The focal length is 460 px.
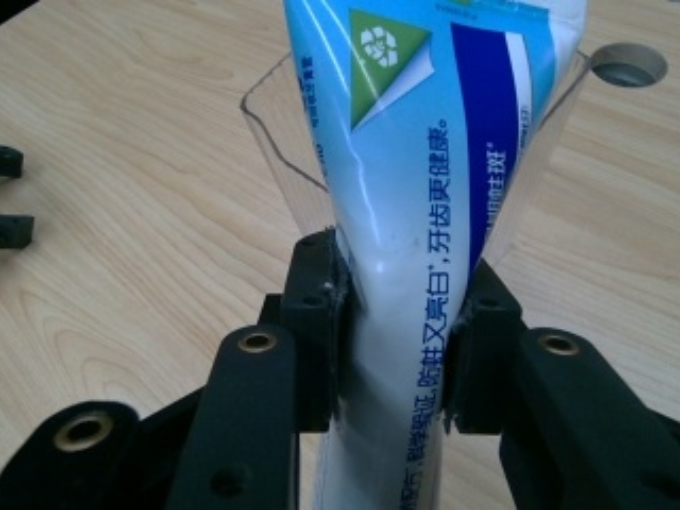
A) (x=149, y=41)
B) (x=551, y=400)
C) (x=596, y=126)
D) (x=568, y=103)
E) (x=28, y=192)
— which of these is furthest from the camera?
(x=149, y=41)

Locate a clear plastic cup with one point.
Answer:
(292, 160)

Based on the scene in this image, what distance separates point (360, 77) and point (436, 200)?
0.02 metres

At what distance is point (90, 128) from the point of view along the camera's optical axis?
37.1 cm

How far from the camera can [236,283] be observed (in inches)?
10.75

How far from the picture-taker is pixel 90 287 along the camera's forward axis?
0.29 metres

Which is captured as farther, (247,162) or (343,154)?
(247,162)

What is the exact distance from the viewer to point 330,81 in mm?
75

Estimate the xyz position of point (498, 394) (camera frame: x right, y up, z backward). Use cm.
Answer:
(2.8, -2.4, -8.0)

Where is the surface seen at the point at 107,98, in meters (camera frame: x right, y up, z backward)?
(-0.196, 0.132, -0.389)

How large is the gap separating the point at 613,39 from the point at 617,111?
77 mm

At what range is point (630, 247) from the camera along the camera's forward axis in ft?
0.81

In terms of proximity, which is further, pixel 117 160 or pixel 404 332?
pixel 117 160

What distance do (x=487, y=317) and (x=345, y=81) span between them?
0.147ft

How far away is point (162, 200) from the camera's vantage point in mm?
317

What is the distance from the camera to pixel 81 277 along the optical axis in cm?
29.3

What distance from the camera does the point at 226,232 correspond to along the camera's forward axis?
29.4cm

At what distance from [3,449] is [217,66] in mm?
308
